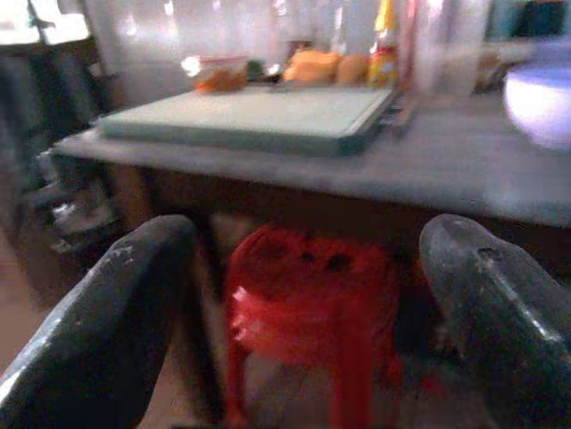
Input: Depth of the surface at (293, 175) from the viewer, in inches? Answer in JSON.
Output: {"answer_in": 13.6}
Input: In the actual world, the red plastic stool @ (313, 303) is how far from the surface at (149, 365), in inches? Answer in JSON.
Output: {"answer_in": 18.9}
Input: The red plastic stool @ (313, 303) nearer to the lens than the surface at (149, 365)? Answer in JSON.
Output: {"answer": false}
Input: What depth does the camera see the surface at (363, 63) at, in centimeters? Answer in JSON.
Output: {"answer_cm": 61.9}
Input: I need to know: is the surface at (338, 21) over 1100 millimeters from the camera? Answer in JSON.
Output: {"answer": false}
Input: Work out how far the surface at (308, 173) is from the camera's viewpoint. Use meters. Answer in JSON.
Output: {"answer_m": 0.340}
